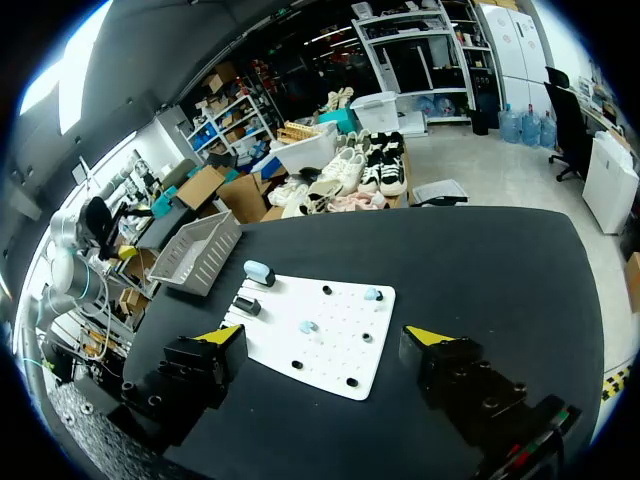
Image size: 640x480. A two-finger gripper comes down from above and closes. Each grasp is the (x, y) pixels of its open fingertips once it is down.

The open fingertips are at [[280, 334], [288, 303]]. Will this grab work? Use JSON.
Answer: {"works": false, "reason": "misses"}

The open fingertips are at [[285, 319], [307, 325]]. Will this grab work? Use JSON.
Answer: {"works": false, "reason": "finger_hits_object"}

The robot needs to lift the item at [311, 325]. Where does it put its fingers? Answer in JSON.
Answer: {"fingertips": [[307, 348], [314, 313]]}

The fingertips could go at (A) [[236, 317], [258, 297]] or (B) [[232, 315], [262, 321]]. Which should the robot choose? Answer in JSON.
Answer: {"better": "A", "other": "slips"}

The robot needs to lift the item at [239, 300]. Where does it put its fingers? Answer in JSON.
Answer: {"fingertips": [[245, 326], [251, 291]]}

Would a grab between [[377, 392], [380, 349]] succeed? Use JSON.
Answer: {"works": false, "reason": "misses"}

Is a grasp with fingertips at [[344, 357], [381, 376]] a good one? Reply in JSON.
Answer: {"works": false, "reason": "misses"}

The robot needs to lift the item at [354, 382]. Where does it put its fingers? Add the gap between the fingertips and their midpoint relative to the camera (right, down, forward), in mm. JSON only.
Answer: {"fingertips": [[352, 395], [353, 370]], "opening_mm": 33, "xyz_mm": [34, 155, 213]}

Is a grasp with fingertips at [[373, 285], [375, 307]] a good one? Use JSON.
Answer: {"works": true}

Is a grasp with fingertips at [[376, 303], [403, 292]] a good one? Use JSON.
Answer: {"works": false, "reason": "slips"}

